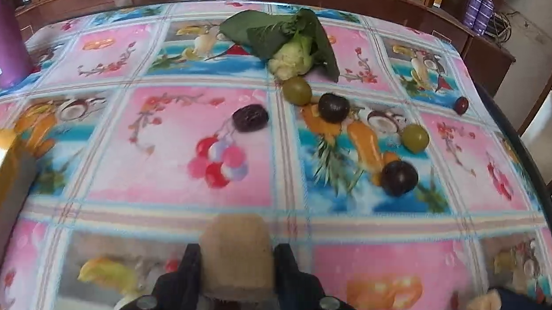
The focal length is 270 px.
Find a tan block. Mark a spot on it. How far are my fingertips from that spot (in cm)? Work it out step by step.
Where the fingertips would meet: pixel (236, 252), depth ~ 13.1 cm
Tan block: pixel (237, 257), depth ~ 10.0 cm
Forward = object depth - fingertip depth = 10.0 - 13.1 = -3.1 cm
Right of the fingertips ~ 0.0 cm
Down from the fingertips ~ -0.6 cm
Distance = sqrt(forward**2 + right**2 + down**2) = sqrt((-3.1)**2 + 0.0**2 + (-0.6)**2) = 3.2 cm
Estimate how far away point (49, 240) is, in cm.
14.1
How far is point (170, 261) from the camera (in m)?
0.139
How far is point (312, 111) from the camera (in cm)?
22.0
